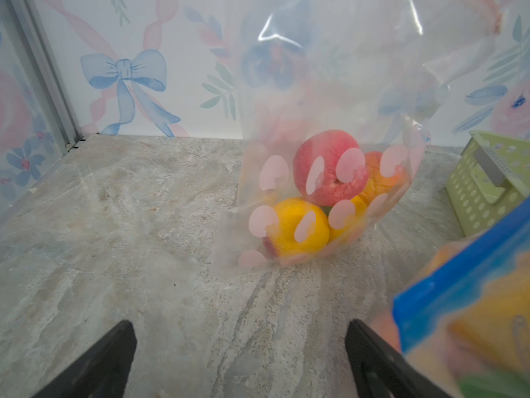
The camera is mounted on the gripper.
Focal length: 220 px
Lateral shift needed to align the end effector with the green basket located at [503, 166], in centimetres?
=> right 28.5
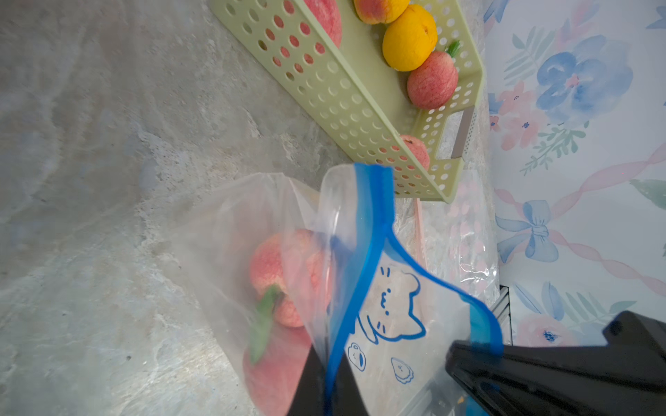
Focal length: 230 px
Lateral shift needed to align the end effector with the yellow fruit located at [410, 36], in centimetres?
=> right 9.7
